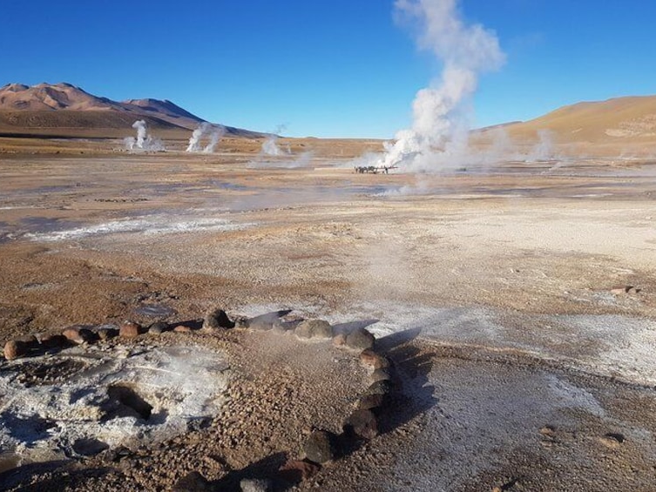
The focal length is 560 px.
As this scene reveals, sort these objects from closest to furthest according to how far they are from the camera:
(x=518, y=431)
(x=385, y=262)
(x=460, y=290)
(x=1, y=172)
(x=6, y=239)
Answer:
(x=518, y=431), (x=460, y=290), (x=385, y=262), (x=6, y=239), (x=1, y=172)

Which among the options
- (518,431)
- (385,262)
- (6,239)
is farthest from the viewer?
(6,239)

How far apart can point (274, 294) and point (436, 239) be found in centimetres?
587

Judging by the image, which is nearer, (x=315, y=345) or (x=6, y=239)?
(x=315, y=345)

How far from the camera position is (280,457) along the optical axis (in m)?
4.48

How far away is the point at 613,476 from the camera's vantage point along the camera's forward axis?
4234mm

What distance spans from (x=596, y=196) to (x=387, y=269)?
17.6m

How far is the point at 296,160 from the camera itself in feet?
213

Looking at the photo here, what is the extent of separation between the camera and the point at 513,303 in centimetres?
847

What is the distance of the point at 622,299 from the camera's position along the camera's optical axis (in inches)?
341

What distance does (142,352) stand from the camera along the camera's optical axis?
6495 millimetres

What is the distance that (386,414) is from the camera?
5.14 m

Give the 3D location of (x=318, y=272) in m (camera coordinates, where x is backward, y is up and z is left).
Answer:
(-10.38, -0.50, 0.18)

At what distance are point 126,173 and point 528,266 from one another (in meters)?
34.6

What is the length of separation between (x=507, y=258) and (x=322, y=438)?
800 cm

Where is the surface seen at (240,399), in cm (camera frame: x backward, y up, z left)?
(-538, -149, 86)

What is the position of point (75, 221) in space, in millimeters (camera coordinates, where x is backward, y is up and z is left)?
(-16689, 741, 7666)

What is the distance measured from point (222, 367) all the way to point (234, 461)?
180 centimetres

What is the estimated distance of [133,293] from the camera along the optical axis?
29.5 feet

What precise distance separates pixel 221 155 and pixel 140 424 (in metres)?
73.0

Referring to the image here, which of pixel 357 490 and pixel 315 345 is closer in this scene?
pixel 357 490

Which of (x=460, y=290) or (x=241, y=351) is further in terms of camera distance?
(x=460, y=290)

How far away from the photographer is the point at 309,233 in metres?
14.2
